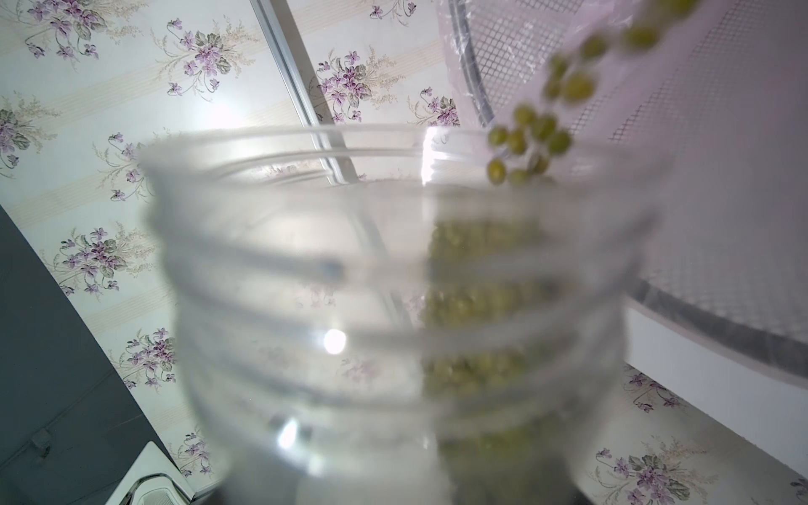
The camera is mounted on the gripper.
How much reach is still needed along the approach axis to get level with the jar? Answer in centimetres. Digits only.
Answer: 3.3
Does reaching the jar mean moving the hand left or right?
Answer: left
